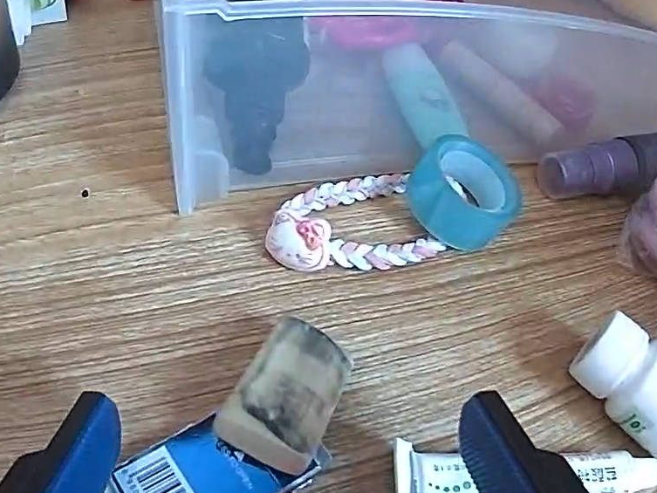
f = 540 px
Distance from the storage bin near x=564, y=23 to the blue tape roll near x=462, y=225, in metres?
around 0.078 m
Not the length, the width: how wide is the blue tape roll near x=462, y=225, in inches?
around 1.4 in
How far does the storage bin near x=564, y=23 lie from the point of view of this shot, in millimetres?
around 149 mm
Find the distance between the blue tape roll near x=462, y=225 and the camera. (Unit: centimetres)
around 17.2 cm
